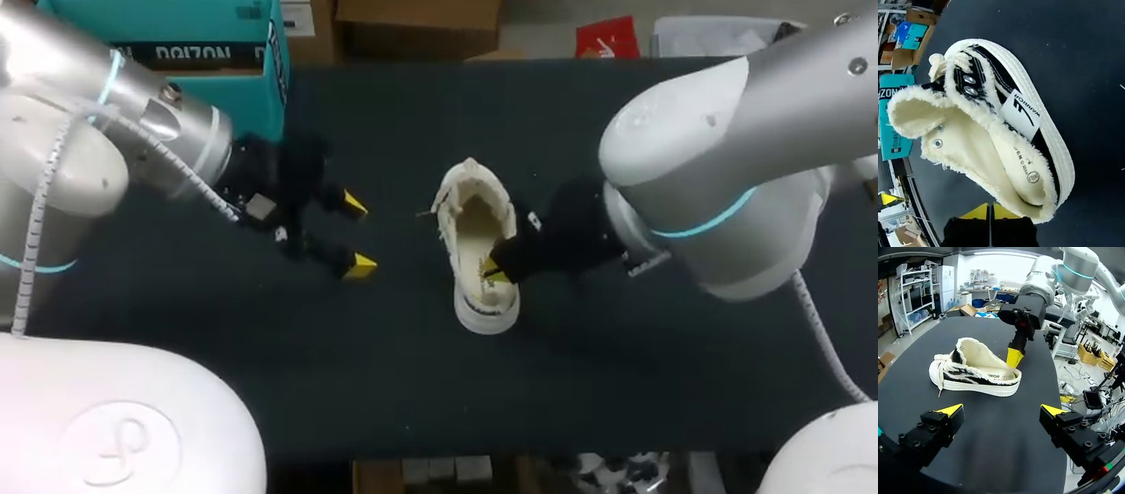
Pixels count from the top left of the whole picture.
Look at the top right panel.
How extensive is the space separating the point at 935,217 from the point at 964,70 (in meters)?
0.554

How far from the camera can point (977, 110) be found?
0.089 m

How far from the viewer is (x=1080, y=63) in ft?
0.405

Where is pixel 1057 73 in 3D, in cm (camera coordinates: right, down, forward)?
(6.1, -5.6, 14.2)

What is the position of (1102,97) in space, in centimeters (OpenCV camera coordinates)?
(9.6, -2.9, 11.2)

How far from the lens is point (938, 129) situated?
142mm

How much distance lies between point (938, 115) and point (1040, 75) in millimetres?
119

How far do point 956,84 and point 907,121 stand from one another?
0.064 metres

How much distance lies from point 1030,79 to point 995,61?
0.148 feet

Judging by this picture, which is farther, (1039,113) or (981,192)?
(981,192)

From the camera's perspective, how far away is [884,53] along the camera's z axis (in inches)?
67.48

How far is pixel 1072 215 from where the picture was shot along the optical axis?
0.414ft

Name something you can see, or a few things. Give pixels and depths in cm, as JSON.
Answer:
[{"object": "insole", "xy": [1023, 169], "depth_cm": 14.3}]

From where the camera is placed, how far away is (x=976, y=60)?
14.6 centimetres

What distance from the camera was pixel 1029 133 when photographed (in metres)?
0.111

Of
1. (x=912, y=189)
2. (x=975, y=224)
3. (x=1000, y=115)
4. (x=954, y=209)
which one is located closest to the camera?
(x=975, y=224)

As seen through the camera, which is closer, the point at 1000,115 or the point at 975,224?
the point at 975,224

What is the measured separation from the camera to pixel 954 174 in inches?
11.43
